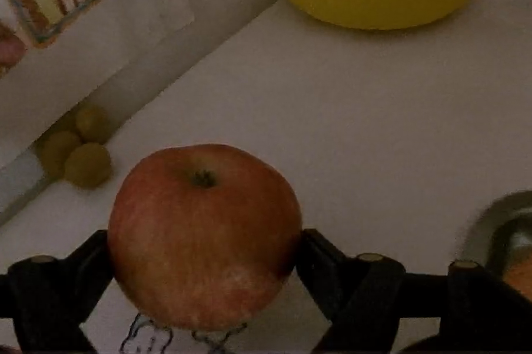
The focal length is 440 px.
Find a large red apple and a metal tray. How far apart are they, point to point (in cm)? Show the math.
Large red apple: pixel (205, 223), depth ≈ 11.0 cm
Metal tray: pixel (519, 223), depth ≈ 15.8 cm
Offset in the image plane ≈ 14.5 cm
Depth offset = 15.8 − 11.0 = 4.8 cm
Total distance = √(offset in the image plane² + depth offset²) = √(14.5² + 4.8²) = 15.3 cm
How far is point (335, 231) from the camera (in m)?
0.199
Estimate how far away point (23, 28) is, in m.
0.235
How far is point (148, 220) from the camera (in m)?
0.114
